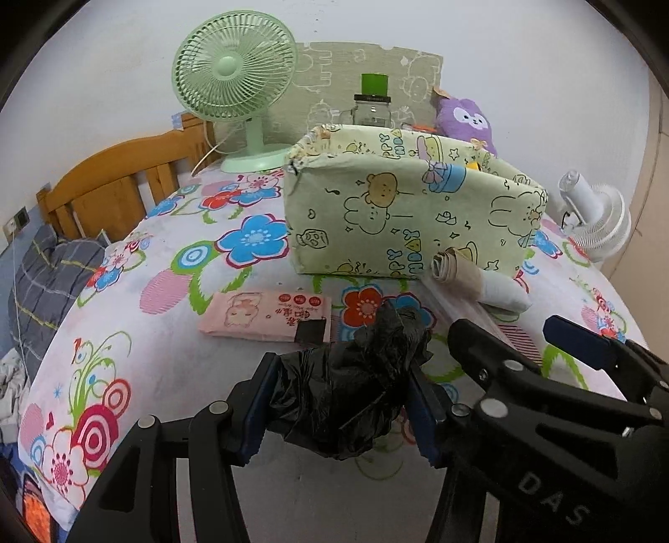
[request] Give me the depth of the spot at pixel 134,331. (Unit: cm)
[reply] 16.1 cm.
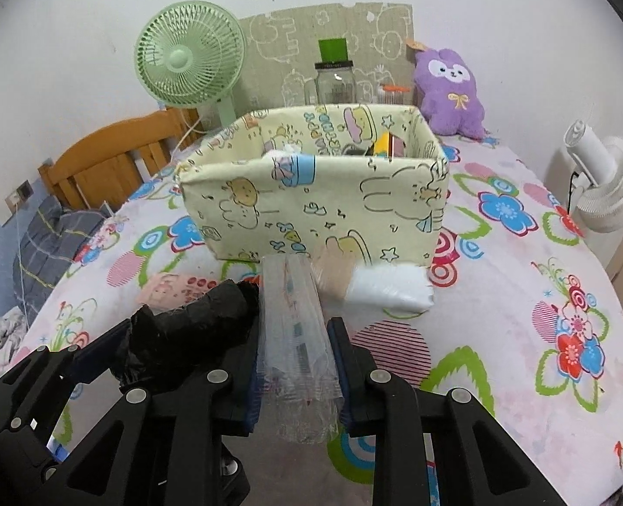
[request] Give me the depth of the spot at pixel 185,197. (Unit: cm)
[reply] 18.9 cm.
